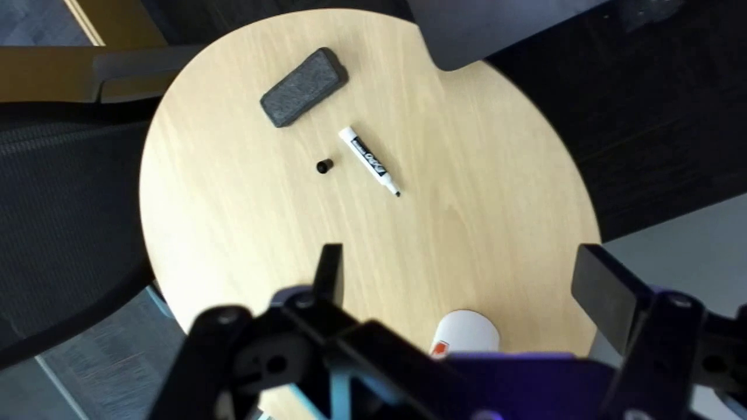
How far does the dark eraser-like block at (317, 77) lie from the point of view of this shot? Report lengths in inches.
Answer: 22 inches
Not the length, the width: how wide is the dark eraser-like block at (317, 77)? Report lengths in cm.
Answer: 5 centimetres
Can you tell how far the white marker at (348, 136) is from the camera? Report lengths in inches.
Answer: 23 inches
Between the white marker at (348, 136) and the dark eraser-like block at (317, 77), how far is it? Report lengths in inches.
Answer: 3 inches
